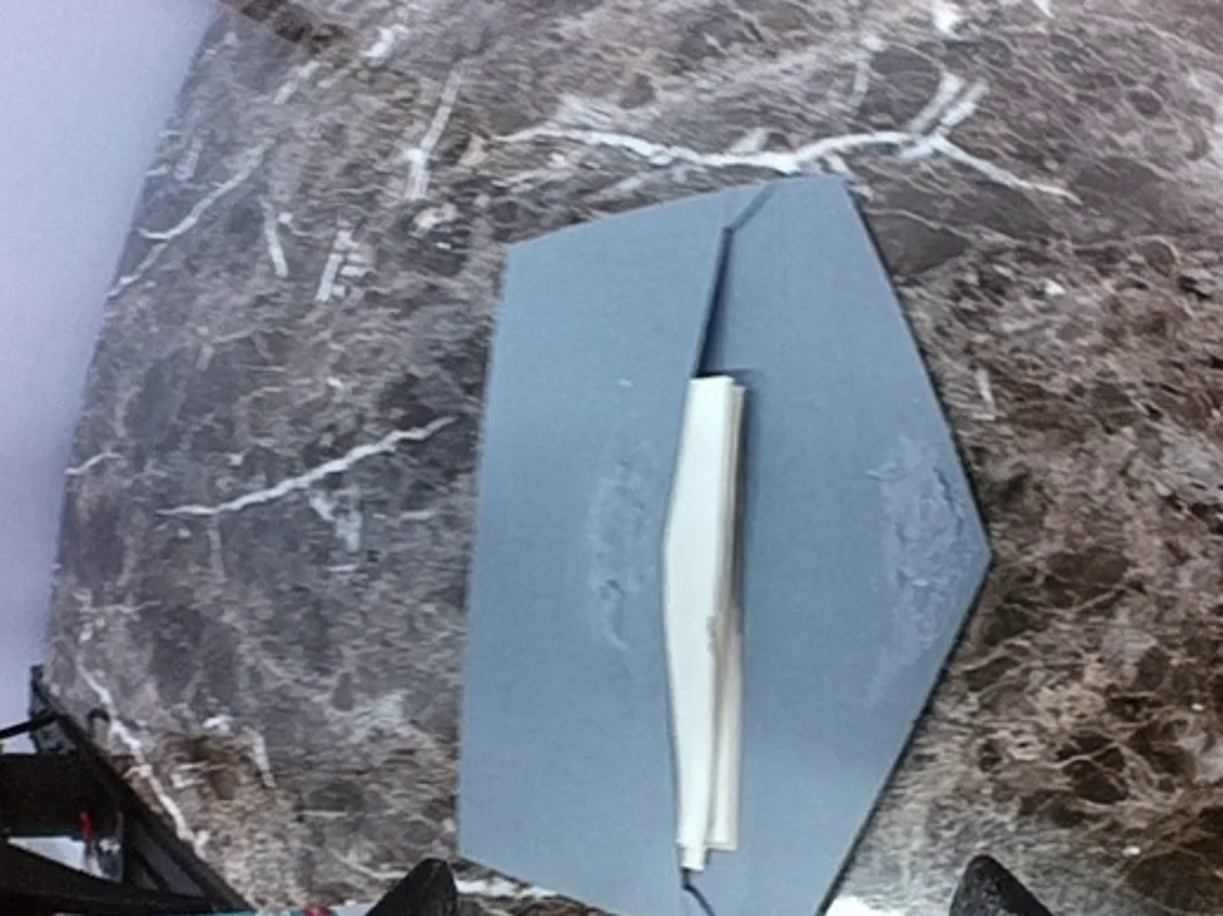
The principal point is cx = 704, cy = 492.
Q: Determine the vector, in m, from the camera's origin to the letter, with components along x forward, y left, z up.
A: (0.213, -0.002, -0.034)
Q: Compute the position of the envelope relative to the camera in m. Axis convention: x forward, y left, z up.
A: (0.236, 0.035, -0.027)
